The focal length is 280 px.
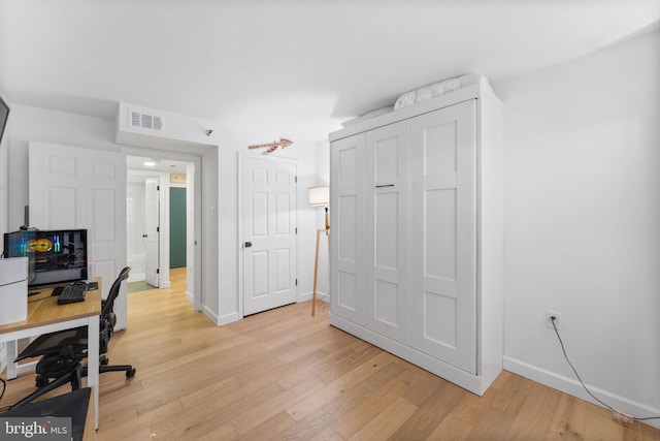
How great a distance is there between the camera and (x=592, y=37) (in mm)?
1753

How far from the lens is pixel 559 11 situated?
153 centimetres

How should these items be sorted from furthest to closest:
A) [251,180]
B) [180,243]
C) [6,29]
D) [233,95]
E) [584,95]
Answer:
[180,243] > [251,180] > [233,95] > [584,95] > [6,29]

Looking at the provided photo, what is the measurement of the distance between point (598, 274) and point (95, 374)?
11.1ft

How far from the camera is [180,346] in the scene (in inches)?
109

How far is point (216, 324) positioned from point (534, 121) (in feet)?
12.3

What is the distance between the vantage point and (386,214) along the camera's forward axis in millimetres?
2629

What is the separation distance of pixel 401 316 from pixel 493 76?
214 centimetres

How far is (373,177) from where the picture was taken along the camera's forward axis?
2721 millimetres

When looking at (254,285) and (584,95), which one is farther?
(254,285)

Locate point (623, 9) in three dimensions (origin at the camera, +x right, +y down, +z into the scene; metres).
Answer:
(1.62, -1.16, 1.53)

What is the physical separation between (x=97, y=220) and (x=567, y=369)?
14.7 feet

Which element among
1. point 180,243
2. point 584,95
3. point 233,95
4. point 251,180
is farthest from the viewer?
point 180,243

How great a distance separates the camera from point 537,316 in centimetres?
217

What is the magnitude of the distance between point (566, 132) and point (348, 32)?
1.73 m

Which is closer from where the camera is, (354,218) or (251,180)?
(354,218)

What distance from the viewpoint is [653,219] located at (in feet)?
5.71

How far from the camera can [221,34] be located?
1.70 m

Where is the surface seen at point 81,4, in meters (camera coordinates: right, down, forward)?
(-1.29, -1.12, 1.44)

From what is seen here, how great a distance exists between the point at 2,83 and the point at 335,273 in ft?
10.9

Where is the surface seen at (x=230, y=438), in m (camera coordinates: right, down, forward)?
(-0.59, 1.29, 1.64)

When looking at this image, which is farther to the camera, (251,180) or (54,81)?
(251,180)

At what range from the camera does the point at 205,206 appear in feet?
12.0
